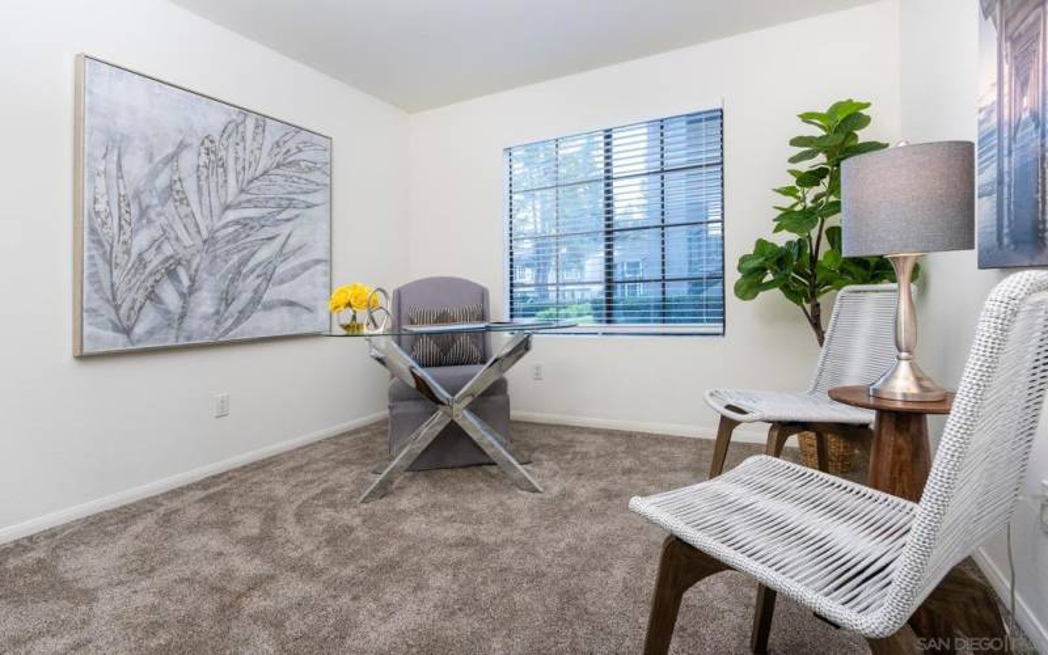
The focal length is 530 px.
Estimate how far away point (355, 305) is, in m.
2.43
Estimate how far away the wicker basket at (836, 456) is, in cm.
269.1
